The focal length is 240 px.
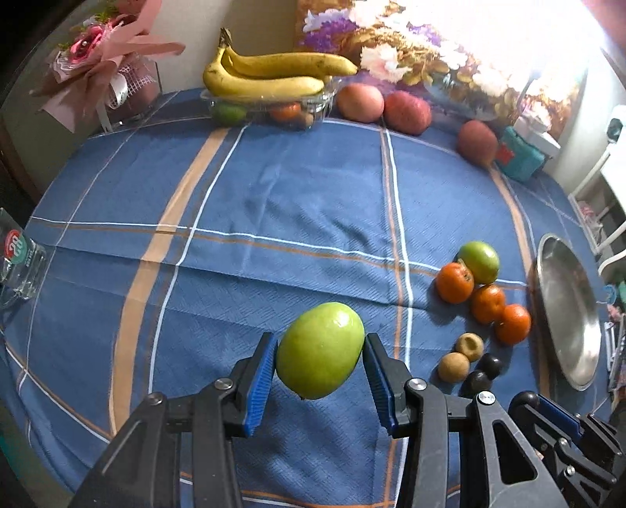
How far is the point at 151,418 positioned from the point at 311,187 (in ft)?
0.756

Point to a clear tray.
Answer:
(261, 113)

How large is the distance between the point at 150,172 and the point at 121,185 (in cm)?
4.8

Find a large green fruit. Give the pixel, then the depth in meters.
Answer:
(320, 355), 0.101 meters

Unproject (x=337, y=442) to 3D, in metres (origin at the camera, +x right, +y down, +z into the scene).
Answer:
(0.014, 0.118, 0.138)

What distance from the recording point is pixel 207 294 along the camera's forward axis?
177 millimetres

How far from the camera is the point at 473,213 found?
24.7 centimetres

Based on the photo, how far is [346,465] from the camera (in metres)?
0.131

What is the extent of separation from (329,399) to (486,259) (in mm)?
178

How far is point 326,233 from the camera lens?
0.691 feet

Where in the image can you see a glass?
(20, 260)

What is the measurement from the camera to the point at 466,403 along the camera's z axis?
68 millimetres

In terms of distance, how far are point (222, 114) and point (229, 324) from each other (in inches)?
11.15

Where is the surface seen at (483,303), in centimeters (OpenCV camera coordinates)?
(14.9, 2.6, 17.6)

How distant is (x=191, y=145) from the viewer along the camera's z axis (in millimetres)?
255

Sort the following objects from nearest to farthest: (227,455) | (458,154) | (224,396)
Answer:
(227,455)
(224,396)
(458,154)

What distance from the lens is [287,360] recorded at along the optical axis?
4.10 inches

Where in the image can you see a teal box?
(518, 158)

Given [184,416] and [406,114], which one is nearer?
[184,416]

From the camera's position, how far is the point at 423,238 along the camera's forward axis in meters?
0.221

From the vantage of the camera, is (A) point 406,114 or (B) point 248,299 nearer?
(B) point 248,299
